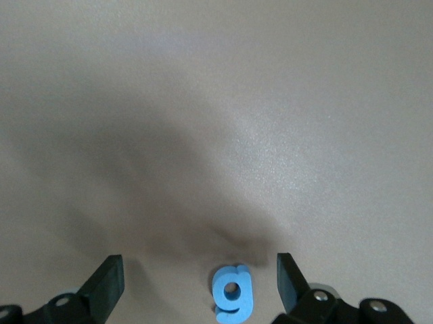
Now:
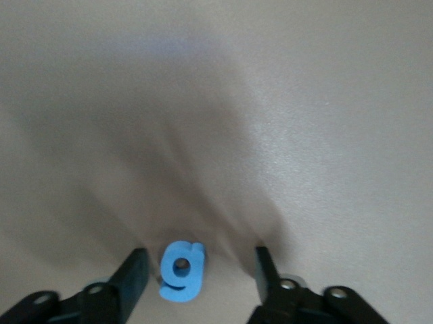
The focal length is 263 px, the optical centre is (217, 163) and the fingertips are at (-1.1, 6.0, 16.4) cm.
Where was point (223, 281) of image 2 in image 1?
[271, 295]
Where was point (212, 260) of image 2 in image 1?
[257, 278]
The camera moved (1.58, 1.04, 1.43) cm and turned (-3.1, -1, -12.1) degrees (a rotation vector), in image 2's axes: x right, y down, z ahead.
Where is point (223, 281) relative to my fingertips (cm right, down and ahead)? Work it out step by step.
Match in image 1: (271, 295)
Lens distortion: small
Corrected for the turn = (271, 295) rotated by (3.1, 1, 12.1) degrees = (248, 287)
Parallax in x = 248 - 223 = 25 px
Pixels from centre = 248 - 217 = 31 px
Depth = (focal length · move right - pixels from centre · move ahead) / parallax = (263 · 1.58 - 31 · 1.43) / 25 = (415.54 - 44.33) / 25 = 371.21 / 25 = 14.8 cm
Right of the camera = (x - centre x) · depth / focal length = (223 - 217) · 14.8 / 263 = 0.3 cm
Down from the camera = (y - centre y) · depth / focal length = (281 - 163) · 14.8 / 263 = 6.6 cm
From the fingertips = (right, down, depth) - fingertips = (0.3, 6.6, 14.8) - (-1.1, 6.0, 16.4) = (1.4, 0.6, -1.6) cm
Between the fingers? yes
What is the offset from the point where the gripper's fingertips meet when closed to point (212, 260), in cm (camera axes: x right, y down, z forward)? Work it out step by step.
Match in image 1: (257, 278)
Lens distortion: small
Corrected for the turn = (257, 278) rotated by (3.1, 1, 12.1) degrees = (238, 268)
Parallax in x = 238 - 212 = 26 px
Pixels from centre = 238 - 217 = 21 px
Depth = (focal length · move right - pixels from centre · move ahead) / parallax = (263 · 1.58 - 21 · 1.43) / 26 = (415.54 - 30.03) / 26 = 385.51 / 26 = 14.8 cm
Right of the camera = (x - centre x) · depth / focal length = (212 - 217) · 14.8 / 263 = -0.3 cm
Down from the camera = (y - centre y) · depth / focal length = (260 - 163) · 14.8 / 263 = 5.5 cm
From the fingertips = (right, down, depth) - fingertips = (-0.3, 5.5, 14.8) - (-1.1, 6.0, 16.4) = (0.8, -0.5, -1.6) cm
Between the fingers? yes
